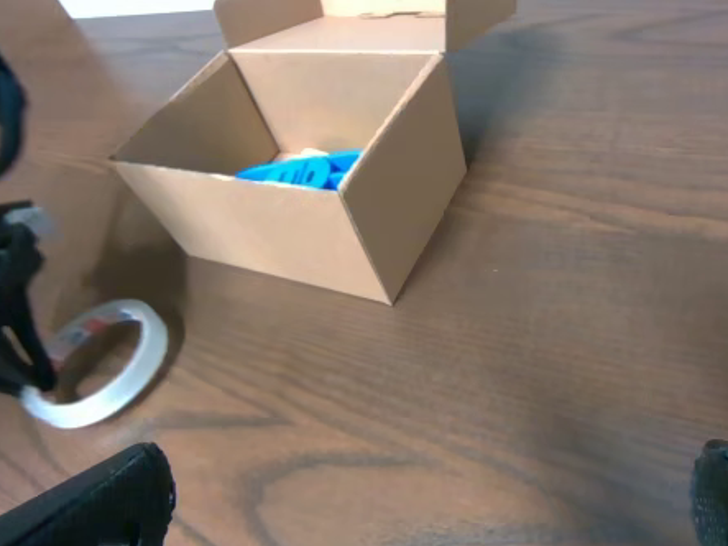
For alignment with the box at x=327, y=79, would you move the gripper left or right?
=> Left.
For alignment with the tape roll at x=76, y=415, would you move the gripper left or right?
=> Left.
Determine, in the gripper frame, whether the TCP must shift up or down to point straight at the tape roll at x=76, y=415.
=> Down.
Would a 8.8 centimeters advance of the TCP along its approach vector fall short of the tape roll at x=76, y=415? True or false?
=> True.
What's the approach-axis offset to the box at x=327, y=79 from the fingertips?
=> About 355 millimeters.
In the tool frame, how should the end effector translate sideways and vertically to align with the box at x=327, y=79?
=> Left: 77 millimeters; up: 49 millimeters.
